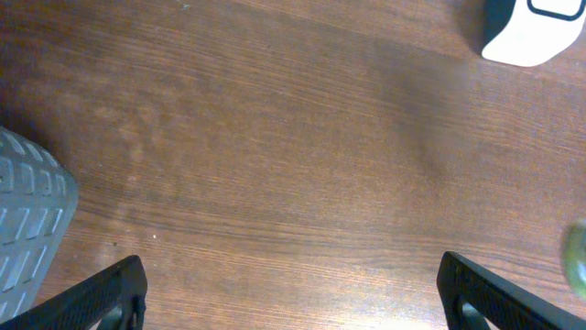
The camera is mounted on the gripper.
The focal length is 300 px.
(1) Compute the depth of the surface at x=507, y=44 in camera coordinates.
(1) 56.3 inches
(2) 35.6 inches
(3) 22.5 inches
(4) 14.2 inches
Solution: 4
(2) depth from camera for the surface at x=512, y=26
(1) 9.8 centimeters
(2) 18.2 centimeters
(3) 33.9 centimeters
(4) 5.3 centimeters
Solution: 3
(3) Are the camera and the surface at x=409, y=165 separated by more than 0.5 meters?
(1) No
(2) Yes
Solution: 1
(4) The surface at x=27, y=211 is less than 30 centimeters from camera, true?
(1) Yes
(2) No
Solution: 1
